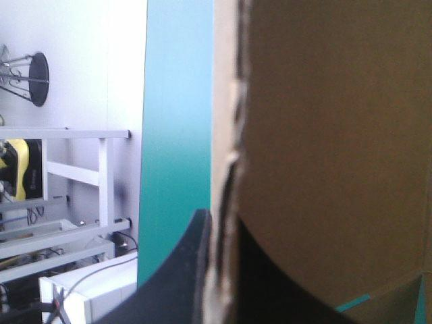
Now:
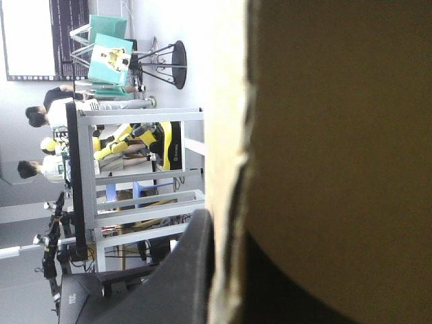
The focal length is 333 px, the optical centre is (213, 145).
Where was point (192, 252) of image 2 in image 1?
on the gripper
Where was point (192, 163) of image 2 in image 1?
[56, 189]
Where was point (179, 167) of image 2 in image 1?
[39, 196]
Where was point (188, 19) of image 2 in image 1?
[52, 31]
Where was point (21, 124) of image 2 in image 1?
out of view
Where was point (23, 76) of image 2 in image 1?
out of view
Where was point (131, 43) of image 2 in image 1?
out of view
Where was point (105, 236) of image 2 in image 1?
out of view
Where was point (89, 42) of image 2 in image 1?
out of view
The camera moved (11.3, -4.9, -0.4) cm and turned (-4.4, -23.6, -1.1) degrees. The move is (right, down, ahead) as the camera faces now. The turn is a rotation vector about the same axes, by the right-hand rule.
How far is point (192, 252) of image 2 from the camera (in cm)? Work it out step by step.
In image 1: it moves with the camera, so can't triangulate
Depth ≈ 8.6 cm
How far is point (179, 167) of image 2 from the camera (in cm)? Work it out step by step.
In image 1: (39, 196)
Lens distortion: small
Without the rotation = (39, 196) rotated by (4.4, 23.6, 1.1) degrees = (190, 164)
Parallax in x = 190 - 179 = 11 px
Pixels from centre = 190 - 213 = -23 px
Depth = (focal length · move right - pixels from centre · move ahead) / parallax = (333 · 11.3 - (-23) · (-0.4)) / 11 = (3762.9 - 9.2) / 11 = 3753.7 / 11 = 341.2 cm
